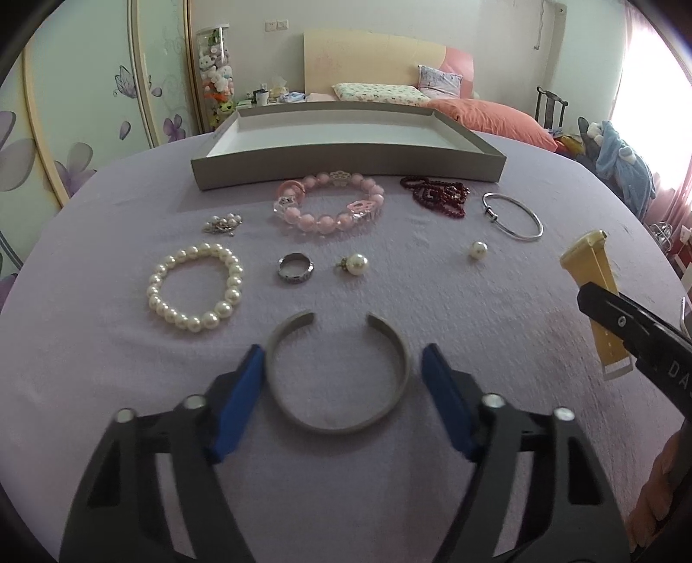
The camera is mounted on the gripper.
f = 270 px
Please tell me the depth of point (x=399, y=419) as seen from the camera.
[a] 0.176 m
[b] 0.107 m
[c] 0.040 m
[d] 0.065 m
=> b
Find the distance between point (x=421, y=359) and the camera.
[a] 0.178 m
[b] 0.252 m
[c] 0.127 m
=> c
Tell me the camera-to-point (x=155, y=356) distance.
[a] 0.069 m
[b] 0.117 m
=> b
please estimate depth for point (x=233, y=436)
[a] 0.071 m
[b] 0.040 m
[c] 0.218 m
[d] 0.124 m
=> a
